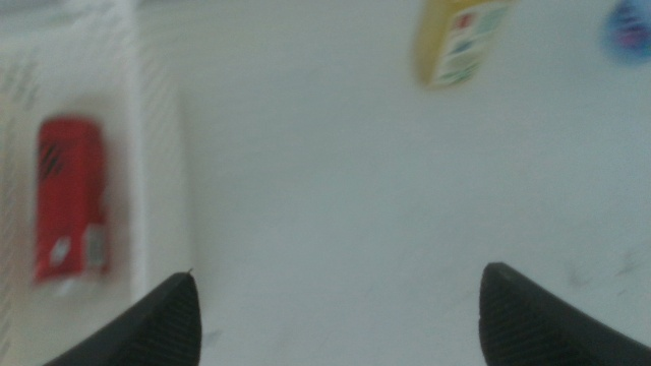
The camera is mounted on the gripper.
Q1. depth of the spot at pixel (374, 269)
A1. Roughly 41.8 cm.

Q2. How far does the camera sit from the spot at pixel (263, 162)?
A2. The spot at pixel (263, 162) sits about 45.9 cm away.

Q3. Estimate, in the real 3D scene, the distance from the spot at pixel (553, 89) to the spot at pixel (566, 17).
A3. I'd say 8.5 cm.

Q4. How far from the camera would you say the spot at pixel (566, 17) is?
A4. Around 47.7 cm.

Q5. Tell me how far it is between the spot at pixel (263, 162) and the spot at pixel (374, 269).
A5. About 15.2 cm, straight-line.

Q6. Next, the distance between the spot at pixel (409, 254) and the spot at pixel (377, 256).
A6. Around 2.9 cm, point to point.

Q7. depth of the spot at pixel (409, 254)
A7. It's roughly 41.9 cm from the lens.

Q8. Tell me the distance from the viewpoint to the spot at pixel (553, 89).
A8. Approximately 45.6 cm.

